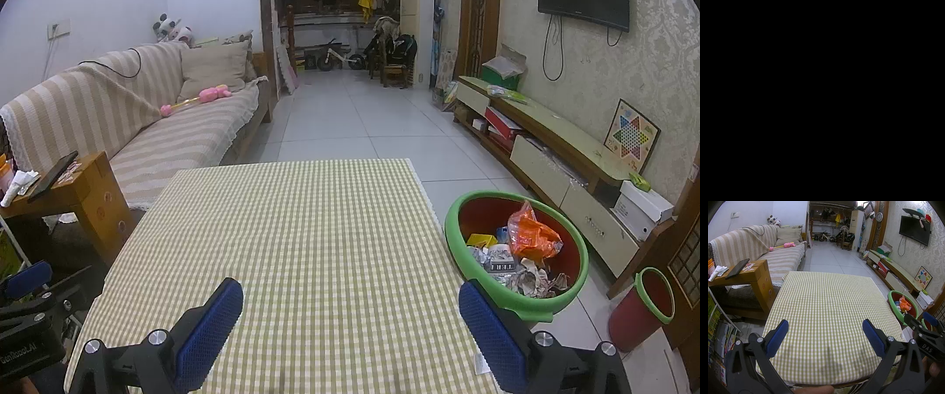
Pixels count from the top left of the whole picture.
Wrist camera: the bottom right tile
### i need the depth for the striped sofa @ (x=779, y=259)
I need it in centimetres. Answer in a sentence.
The camera sees the striped sofa @ (x=779, y=259) at a depth of 80 cm.

### is the wooden side table @ (x=757, y=275) further away than 20 cm from cam
Answer yes or no.
Yes

### Depth of the green-checked cloth @ (x=828, y=308) from the viewer (centimetres)? Answer in a sentence.
Looking through the camera, the green-checked cloth @ (x=828, y=308) is about 32 cm away.

### Let me know how far beyond the surface at (x=901, y=274) the surface at (x=794, y=227) sits along the viewing direction. I need it in centimetres. Answer in a sentence.
Subtracting the depth of the surface at (x=901, y=274) from that of the surface at (x=794, y=227) gives 33 cm.

### What's the depth to the surface at (x=799, y=261) (centimetres)? Answer in a sentence.
The picture puts the surface at (x=799, y=261) at a depth of 92 cm.

